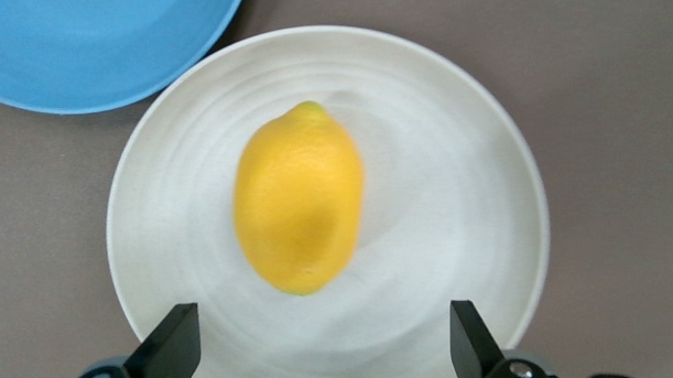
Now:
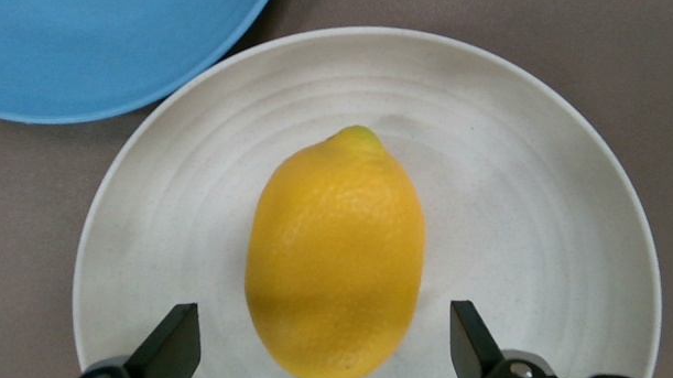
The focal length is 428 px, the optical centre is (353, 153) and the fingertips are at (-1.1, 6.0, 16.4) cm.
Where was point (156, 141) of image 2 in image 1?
[160, 122]
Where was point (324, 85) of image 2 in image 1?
[286, 71]
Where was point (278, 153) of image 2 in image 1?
[254, 126]
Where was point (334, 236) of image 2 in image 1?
[292, 181]
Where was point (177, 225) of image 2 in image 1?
[181, 187]
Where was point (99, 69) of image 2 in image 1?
[110, 69]
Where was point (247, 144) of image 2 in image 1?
[230, 121]
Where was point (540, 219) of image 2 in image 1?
[461, 166]
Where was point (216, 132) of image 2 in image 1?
[205, 113]
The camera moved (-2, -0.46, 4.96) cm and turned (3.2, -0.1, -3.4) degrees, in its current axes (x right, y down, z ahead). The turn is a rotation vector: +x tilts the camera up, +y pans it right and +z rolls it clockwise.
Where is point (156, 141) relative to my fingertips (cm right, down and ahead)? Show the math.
Match in image 1: (160, 122)
Lens distortion: small
With the camera's turn undone = (160, 122) rotated by (-3.2, 0.1, 3.4) degrees = (163, 135)
Parallax in x = 163 - 156 = 7 px, too small to triangulate
Depth by eye ≈ 15.0 cm
Right of the camera = (x - centre x) × depth / focal length = (156 - 353) × 15.0 / 428 = -6.9 cm
Down from the camera = (y - centre y) × depth / focal length = (141 - 153) × 15.0 / 428 = -0.4 cm
Offset = (right, down, depth) - fingertips = (-6.9, -0.4, 15.0) - (-1.1, 6.0, 16.4) = (-5.8, -6.4, -1.4) cm
Is that point where the fingertips would close? no
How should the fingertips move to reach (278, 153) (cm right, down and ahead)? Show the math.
Match in image 1: (254, 126)
Lens distortion: small
With the camera's turn undone = (254, 126) rotated by (-3.2, 0.1, 3.4) degrees = (256, 144)
Parallax in x = 256 - 278 = -22 px
Pixels from centre = 256 - 353 = -97 px
Depth = (focal length × move right - pixels from centre × move ahead) / parallax = (428 × (-2) - (-97) × 4.96) / (-22) = (-856 - (-481.12)) / (-22) = -374.88 / (-22) = 17.0 cm
Right of the camera = (x - centre x) × depth / focal length = (278 - 353) × 17.0 / 428 = -3.0 cm
Down from the camera = (y - centre y) × depth / focal length = (153 - 153) × 17.0 / 428 = 0.0 cm
Offset = (right, down, depth) - fingertips = (-3.0, 0.0, 17.0) - (-1.1, 6.0, 16.4) = (-1.9, -6.0, 0.6) cm
Is that point where the fingertips would close? no
